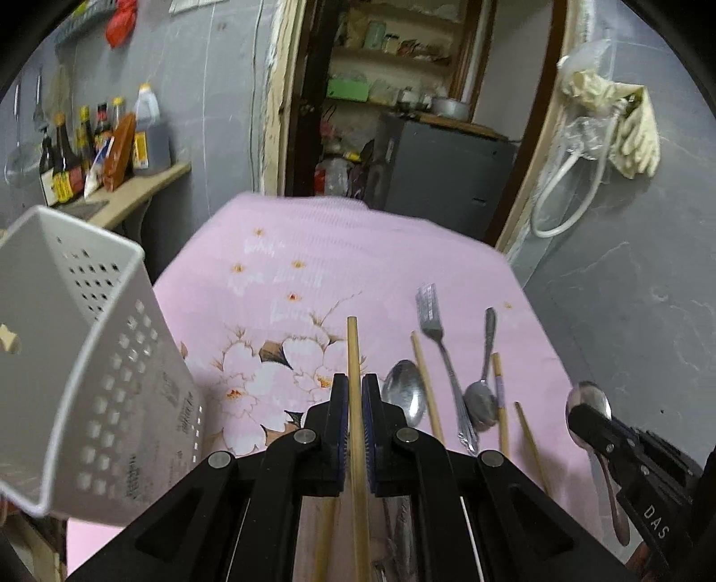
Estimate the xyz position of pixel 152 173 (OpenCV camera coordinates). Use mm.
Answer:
(-490, -338, 473)

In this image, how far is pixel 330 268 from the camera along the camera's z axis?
0.302m

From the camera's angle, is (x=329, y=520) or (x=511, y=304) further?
(x=511, y=304)

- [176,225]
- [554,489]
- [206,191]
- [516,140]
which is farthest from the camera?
[516,140]

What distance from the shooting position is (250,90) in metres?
0.442

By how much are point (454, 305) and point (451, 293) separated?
0.020 metres

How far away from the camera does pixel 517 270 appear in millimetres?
771

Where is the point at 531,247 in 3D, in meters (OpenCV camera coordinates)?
(0.546, -0.198, 0.702)

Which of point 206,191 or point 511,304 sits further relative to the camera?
point 206,191

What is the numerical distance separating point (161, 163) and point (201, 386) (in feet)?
2.037

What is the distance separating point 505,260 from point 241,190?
63.4 centimetres

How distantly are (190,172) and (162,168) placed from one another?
0.303 feet

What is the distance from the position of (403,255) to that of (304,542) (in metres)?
0.319

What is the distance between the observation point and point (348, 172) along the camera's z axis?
4.814 ft

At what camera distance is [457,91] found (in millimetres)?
1211

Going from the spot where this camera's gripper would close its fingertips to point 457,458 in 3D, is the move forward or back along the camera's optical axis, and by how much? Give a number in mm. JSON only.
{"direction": "back", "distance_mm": 58}

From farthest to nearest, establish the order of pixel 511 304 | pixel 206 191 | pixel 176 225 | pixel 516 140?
pixel 516 140 → pixel 176 225 → pixel 206 191 → pixel 511 304

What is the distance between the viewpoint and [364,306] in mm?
275

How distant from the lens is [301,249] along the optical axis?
313mm

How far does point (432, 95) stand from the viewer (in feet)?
4.144

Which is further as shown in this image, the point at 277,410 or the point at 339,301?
the point at 339,301

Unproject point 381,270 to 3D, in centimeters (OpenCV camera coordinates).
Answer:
(3.3, -4.9, 31.6)

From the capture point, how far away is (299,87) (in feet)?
1.781

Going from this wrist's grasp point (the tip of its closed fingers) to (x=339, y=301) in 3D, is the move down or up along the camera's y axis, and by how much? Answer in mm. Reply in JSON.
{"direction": "up", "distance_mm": 45}

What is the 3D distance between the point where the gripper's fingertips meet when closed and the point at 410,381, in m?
0.087

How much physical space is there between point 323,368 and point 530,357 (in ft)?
0.760

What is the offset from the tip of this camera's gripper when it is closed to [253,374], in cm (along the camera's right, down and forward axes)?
(-8.0, 1.5, 7.6)
